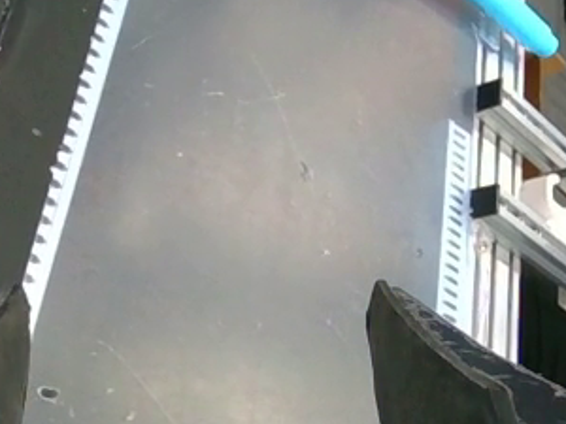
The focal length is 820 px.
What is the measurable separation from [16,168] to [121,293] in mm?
90

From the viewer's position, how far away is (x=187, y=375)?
0.47 m

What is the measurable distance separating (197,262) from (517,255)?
1.309 ft

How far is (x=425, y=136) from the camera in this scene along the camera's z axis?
27.98 inches

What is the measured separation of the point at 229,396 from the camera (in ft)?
1.61

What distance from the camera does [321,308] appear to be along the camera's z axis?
0.57 meters

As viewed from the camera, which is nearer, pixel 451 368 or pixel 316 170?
pixel 451 368

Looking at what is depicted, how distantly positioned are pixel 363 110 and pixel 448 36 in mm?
174

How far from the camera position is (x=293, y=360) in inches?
21.12

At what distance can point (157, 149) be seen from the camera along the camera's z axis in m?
0.49

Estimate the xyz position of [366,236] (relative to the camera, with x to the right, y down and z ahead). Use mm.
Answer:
(61, 18, 622)

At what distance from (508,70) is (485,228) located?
0.19 meters

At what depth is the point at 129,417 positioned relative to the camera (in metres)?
0.43

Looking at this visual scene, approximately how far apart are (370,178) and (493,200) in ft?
0.48

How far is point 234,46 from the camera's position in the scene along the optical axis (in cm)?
55.8

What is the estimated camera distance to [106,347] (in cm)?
43.5

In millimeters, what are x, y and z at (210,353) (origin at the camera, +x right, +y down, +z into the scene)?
(-44, 84, 487)

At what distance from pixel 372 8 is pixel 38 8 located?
330 millimetres

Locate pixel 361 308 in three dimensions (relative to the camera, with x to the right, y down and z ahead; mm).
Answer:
(55, 70, 601)
